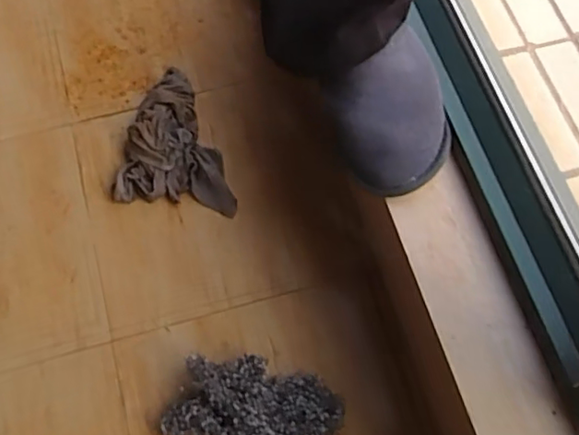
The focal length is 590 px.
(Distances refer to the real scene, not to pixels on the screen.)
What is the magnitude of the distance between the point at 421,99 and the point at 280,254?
0.825 ft

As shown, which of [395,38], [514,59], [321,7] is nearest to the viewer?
[321,7]

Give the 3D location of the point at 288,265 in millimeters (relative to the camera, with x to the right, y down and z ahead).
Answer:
(-2, 57, 690)

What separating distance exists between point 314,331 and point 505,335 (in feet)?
0.731

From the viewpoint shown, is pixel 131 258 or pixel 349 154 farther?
pixel 131 258

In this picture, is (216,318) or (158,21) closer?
(216,318)

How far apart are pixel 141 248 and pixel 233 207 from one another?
120mm

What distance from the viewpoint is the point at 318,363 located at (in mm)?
638

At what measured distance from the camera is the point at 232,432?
576 mm

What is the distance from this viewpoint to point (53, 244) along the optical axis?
0.699 metres

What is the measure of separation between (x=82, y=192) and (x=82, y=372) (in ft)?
0.729

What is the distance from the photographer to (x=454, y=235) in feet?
1.763

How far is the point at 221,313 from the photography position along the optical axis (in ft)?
2.185

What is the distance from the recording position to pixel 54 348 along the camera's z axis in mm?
649

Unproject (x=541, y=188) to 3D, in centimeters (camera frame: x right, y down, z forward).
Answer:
(22.0, -2.5, 51.6)

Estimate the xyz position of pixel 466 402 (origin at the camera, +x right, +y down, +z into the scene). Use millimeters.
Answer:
(145, 151, 479)

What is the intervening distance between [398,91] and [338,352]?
0.288 meters

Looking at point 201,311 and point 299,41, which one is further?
point 201,311

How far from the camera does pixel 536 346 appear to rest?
49.7cm

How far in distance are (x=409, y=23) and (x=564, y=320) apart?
1.045 ft

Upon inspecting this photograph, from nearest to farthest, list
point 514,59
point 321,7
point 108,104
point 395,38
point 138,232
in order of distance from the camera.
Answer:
point 321,7 → point 395,38 → point 514,59 → point 138,232 → point 108,104

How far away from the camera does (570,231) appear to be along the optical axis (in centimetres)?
49.8

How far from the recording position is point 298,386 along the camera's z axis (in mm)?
620
